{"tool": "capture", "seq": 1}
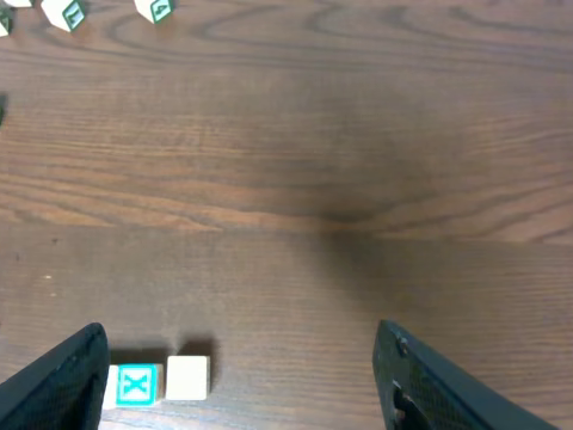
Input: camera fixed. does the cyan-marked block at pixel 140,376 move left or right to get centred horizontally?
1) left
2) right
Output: 2
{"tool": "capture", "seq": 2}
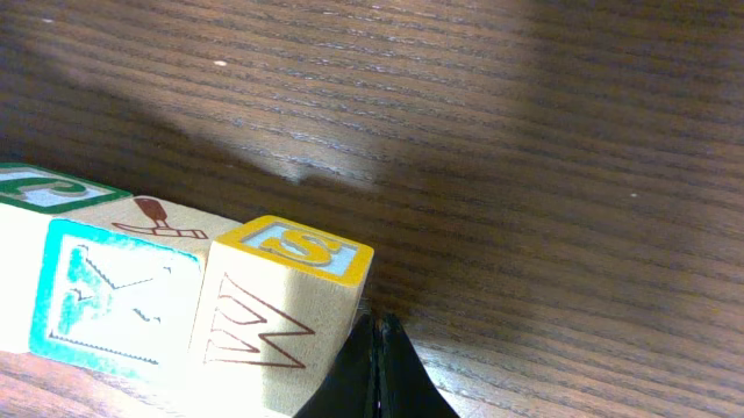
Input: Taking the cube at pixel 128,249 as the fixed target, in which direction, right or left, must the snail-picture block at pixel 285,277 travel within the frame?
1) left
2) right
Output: 1
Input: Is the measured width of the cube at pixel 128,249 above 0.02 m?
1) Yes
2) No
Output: 1
